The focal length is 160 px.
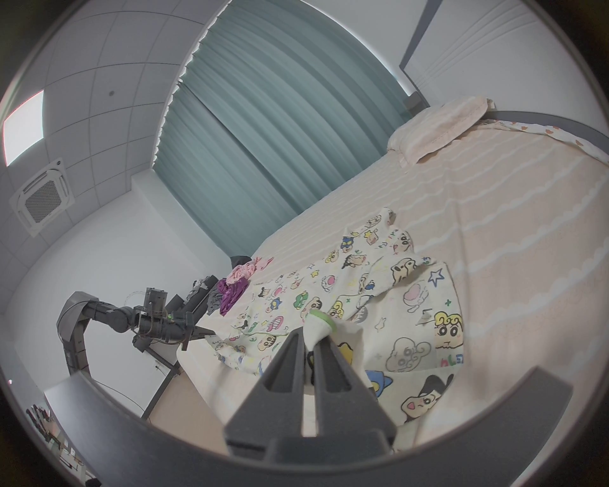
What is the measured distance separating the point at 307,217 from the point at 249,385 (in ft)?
3.436

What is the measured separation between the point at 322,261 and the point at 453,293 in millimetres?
325

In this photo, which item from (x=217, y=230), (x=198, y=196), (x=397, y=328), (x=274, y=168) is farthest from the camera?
(x=217, y=230)

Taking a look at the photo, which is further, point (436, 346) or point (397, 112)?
point (397, 112)

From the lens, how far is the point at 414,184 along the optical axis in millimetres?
402

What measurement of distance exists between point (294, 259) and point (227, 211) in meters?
1.978

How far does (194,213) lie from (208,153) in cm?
118.0

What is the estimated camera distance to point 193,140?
67.66 inches

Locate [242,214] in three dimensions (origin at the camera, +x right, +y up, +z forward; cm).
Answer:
(-85.1, 40.1, 216.5)

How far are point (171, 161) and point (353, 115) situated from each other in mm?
2730

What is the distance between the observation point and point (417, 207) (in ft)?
1.038

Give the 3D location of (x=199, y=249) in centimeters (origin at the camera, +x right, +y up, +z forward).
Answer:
(-181.1, -9.9, 256.4)

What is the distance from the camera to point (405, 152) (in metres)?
0.512

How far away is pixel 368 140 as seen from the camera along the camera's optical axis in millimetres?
1259

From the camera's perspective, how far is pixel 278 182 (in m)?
1.752

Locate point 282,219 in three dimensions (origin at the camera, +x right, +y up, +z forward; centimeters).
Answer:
(-27.2, 29.2, 200.1)

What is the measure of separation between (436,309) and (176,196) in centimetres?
348.4

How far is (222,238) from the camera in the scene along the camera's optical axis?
8.536 ft

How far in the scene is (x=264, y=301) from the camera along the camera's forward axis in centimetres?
52.1

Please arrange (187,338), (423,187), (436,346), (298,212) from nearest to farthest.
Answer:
(436,346)
(187,338)
(423,187)
(298,212)

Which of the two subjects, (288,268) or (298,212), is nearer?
(288,268)

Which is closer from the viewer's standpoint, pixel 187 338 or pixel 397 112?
pixel 187 338

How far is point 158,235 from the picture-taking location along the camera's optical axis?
2.150 meters
